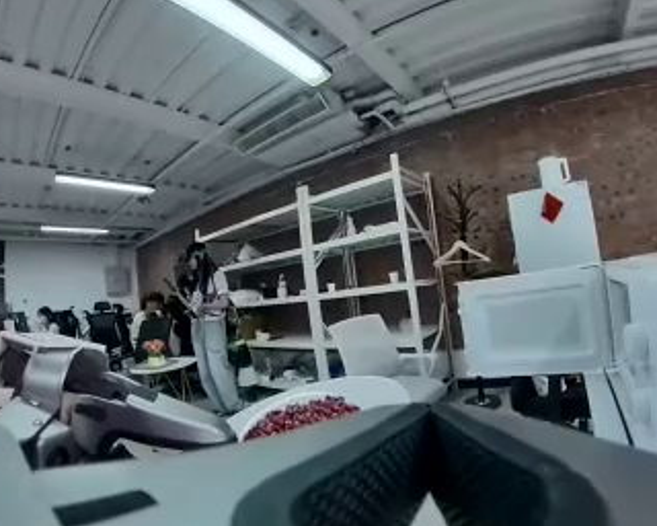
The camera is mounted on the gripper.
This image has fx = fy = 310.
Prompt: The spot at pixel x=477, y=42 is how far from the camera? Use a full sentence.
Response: The spot at pixel x=477, y=42 has a depth from the camera of 1.75 metres.

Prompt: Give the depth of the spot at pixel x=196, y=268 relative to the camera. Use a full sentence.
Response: The camera is separated from the spot at pixel x=196, y=268 by 2.59 metres.

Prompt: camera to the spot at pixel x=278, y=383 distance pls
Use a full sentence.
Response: As far as I can tell, the spot at pixel x=278, y=383 is 2.91 metres from the camera.

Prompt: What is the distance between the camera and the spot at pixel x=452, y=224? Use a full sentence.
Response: In this image, the depth of the spot at pixel x=452, y=224 is roughly 2.33 metres.

